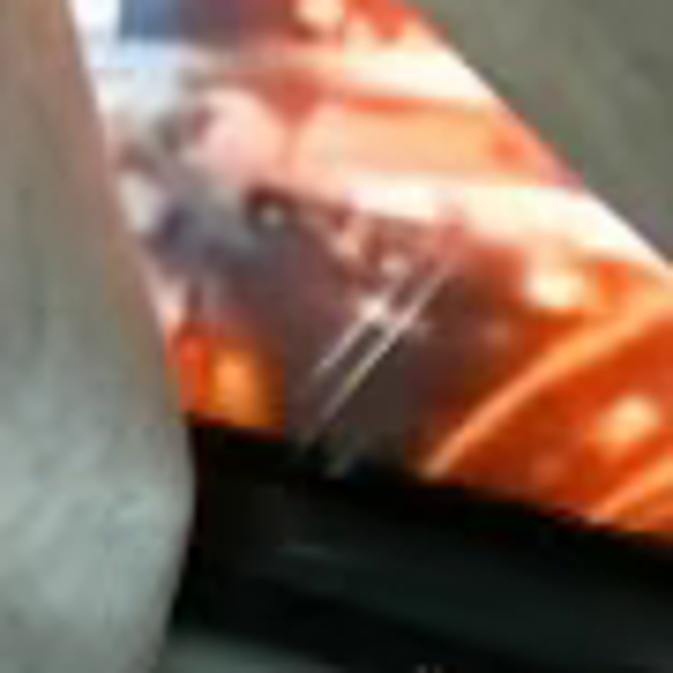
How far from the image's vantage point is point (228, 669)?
19.3 centimetres

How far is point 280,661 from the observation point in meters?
0.19

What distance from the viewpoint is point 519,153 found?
15.2cm

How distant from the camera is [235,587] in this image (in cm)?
18.8

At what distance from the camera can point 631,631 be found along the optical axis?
0.554ft

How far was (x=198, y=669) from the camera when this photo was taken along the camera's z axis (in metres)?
0.20
